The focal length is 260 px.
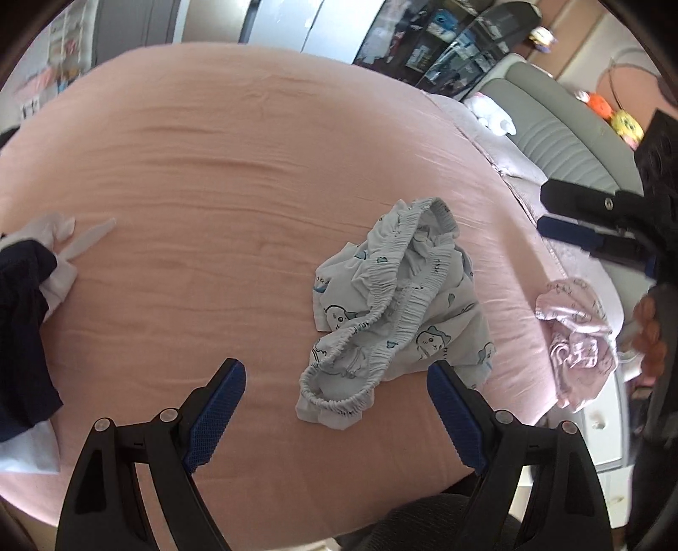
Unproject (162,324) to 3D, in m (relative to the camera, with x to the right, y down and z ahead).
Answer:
(-0.143, 0.028, 0.181)

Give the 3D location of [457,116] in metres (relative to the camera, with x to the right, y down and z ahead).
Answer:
(0.519, -0.738, 0.851)

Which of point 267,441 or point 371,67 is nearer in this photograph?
point 267,441

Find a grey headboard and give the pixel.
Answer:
(568, 140)

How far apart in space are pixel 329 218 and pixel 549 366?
43.6 cm

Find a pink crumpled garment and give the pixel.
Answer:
[576,334]

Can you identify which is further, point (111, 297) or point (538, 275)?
point (538, 275)

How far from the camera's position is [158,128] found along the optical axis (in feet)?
0.94

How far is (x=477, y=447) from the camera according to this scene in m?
0.06

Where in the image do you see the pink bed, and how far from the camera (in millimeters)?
(237, 169), 293 millimeters

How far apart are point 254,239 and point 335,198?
0.421ft

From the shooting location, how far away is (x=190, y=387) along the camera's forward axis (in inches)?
6.61

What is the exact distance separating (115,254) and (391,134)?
0.56 m

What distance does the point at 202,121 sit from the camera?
32.4 centimetres

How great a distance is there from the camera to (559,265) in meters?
0.54

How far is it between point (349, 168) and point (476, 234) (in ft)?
0.83

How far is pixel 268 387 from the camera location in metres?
0.19

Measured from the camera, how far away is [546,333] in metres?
0.36

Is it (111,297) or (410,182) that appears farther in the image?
(410,182)

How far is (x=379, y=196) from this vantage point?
14.28 inches
